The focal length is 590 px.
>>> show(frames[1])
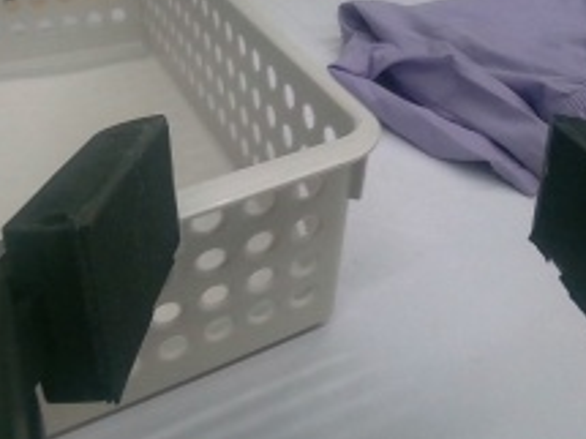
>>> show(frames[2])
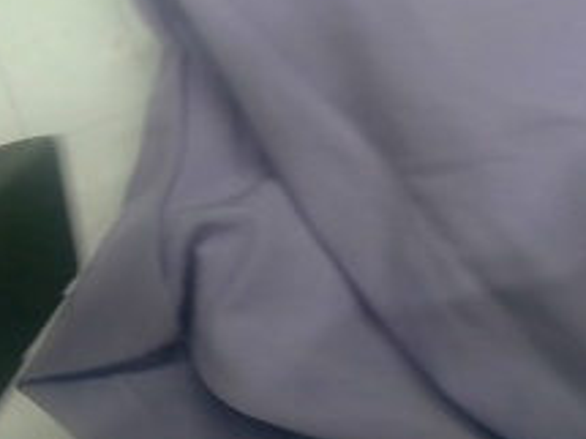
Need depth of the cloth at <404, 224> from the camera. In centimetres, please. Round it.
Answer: 10cm
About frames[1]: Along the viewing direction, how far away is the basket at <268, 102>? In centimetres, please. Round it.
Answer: 22cm
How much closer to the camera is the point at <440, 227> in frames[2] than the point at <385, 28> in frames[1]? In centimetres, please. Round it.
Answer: 26cm
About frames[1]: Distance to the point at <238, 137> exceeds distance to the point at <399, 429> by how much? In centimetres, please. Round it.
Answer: 8cm
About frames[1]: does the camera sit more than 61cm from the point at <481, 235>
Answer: no
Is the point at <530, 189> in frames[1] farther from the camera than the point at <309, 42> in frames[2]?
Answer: yes
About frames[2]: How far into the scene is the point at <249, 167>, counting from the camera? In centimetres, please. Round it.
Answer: 11cm
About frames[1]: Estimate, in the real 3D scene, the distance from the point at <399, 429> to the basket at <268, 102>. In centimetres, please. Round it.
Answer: 12cm
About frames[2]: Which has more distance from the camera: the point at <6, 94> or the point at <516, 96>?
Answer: the point at <6, 94>
